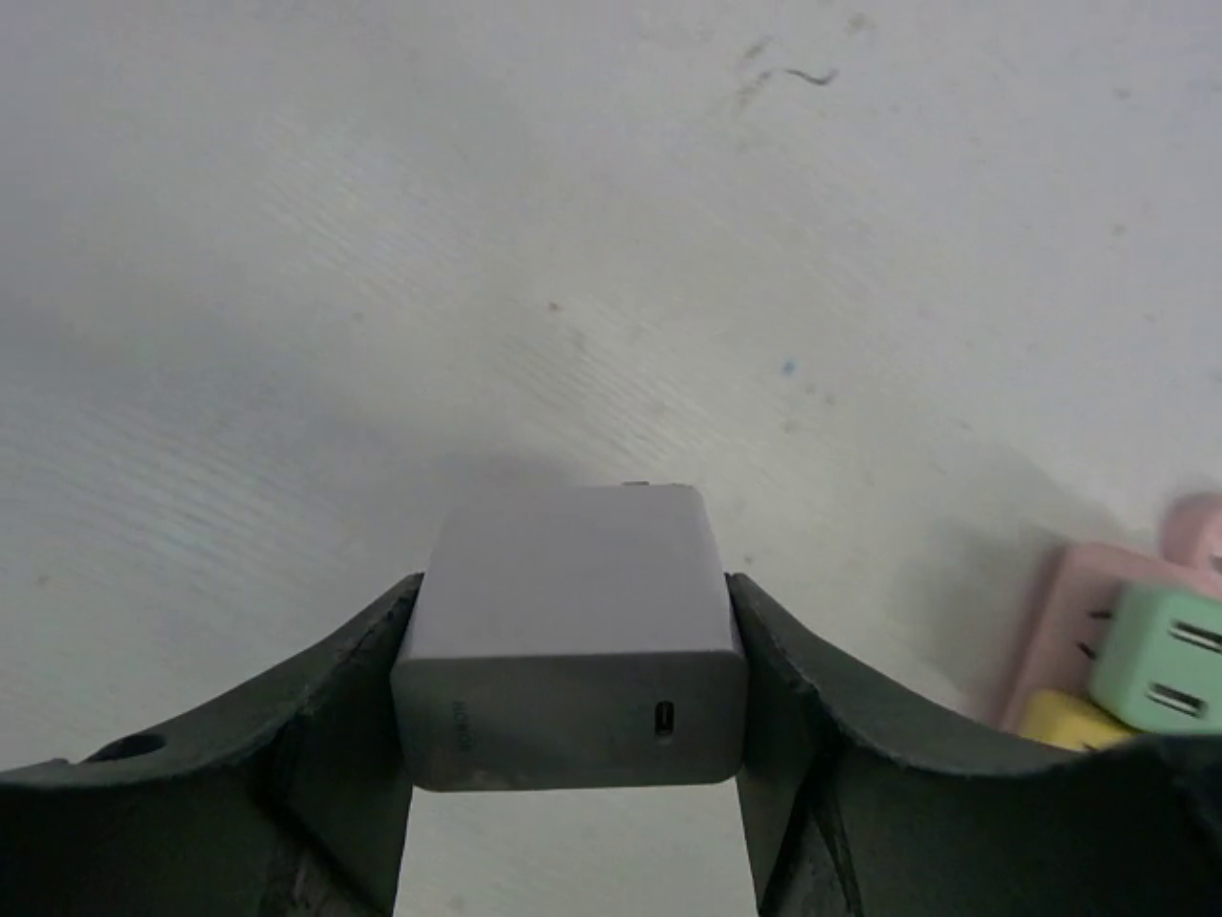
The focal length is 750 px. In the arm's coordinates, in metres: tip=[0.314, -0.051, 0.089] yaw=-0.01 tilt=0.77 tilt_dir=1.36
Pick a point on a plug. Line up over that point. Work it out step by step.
Plug: at (569, 654)
Spot straight below the gripper: (582, 587)
Offset right in the image ≈ -0.008 m
Offset up in the image ≈ 0.001 m
Image right, in the arm's axes = (cos(yaw), sin(yaw)) = (cos(-0.01), sin(-0.01)) = (1.000, -0.010)
Image up, in the arm's axes = (-sin(yaw), cos(yaw)) = (0.010, 1.000)
Move = offset right * image right + offset up * image up = -0.008 * (1.000, -0.010) + 0.001 * (0.010, 1.000) = (-0.008, 0.001) m
New position = tip + move = (0.314, -0.051) + (-0.008, 0.001) = (0.306, -0.050) m
Length of the move = sqrt((-0.008)^2 + 0.001^2) = 0.008 m
Already lined up (within 0.02 m)? 0.008 < 0.02, so yes
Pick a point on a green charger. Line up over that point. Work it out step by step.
Green charger: at (1156, 677)
Spot straight below the gripper: (582, 587)
Offset right in the image ≈ 0.156 m
Offset up in the image ≈ -0.035 m
Image right, in the arm's axes = (cos(yaw), sin(yaw)) = (cos(-0.01), sin(-0.01)) = (1.000, -0.010)
Image up, in the arm's axes = (-sin(yaw), cos(yaw)) = (0.010, 1.000)
Move = offset right * image right + offset up * image up = 0.156 * (1.000, -0.010) + (-0.035) * (0.010, 1.000) = (0.156, -0.037) m
New position = tip + move = (0.314, -0.051) + (0.156, -0.037) = (0.470, -0.088) m
Length of the move = sqrt(0.156^2 + (-0.037)^2) = 0.160 m
Already lined up (within 0.02 m)? 0.160 >= 0.02, so no
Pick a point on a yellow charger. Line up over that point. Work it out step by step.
Yellow charger: at (1062, 721)
Spot straight below the gripper: (582, 587)
Offset right in the image ≈ 0.140 m
Offset up in the image ≈ -0.052 m
Image right, in the arm's axes = (cos(yaw), sin(yaw)) = (cos(-0.01), sin(-0.01)) = (1.000, -0.010)
Image up, in the arm's axes = (-sin(yaw), cos(yaw)) = (0.010, 1.000)
Move = offset right * image right + offset up * image up = 0.140 * (1.000, -0.010) + (-0.052) * (0.010, 1.000) = (0.139, -0.053) m
New position = tip + move = (0.314, -0.051) + (0.139, -0.053) = (0.453, -0.104) m
Length of the move = sqrt(0.139^2 + (-0.053)^2) = 0.149 m
Already lined up (within 0.02 m)? 0.149 >= 0.02, so no
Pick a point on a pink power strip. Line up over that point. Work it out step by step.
Pink power strip: at (1075, 639)
Spot straight below the gripper: (582, 587)
Offset right in the image ≈ 0.159 m
Offset up in the image ≈ -0.035 m
Image right, in the arm's axes = (cos(yaw), sin(yaw)) = (cos(-0.01), sin(-0.01)) = (1.000, -0.010)
Image up, in the arm's axes = (-sin(yaw), cos(yaw)) = (0.010, 1.000)
Move = offset right * image right + offset up * image up = 0.159 * (1.000, -0.010) + (-0.035) * (0.010, 1.000) = (0.159, -0.037) m
New position = tip + move = (0.314, -0.051) + (0.159, -0.037) = (0.473, -0.088) m
Length of the move = sqrt(0.159^2 + (-0.037)^2) = 0.163 m
Already lined up (within 0.02 m)? 0.163 >= 0.02, so no
